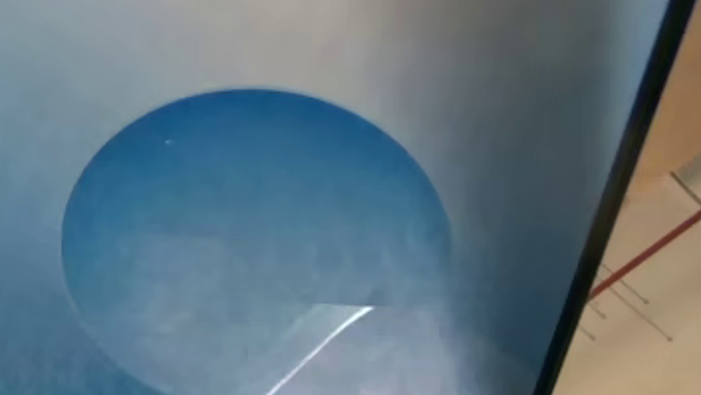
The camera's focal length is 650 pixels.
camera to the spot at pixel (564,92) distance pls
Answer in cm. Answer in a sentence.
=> Along the camera's viewing axis, the spot at pixel (564,92) is 7.1 centimetres out.
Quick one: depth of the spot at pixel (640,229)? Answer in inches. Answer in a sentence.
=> In this image, the depth of the spot at pixel (640,229) is roughly 133.5 inches.
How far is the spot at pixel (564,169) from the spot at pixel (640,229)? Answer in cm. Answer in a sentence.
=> The spot at pixel (640,229) lies at a distance from the spot at pixel (564,169) of about 359.5 centimetres.
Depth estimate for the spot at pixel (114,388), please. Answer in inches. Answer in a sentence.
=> Relative to the camera, the spot at pixel (114,388) sits at a depth of 3.2 inches.
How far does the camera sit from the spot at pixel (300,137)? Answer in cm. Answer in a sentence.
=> In camera coordinates, the spot at pixel (300,137) has a depth of 7.0 centimetres.
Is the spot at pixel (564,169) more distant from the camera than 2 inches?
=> Yes
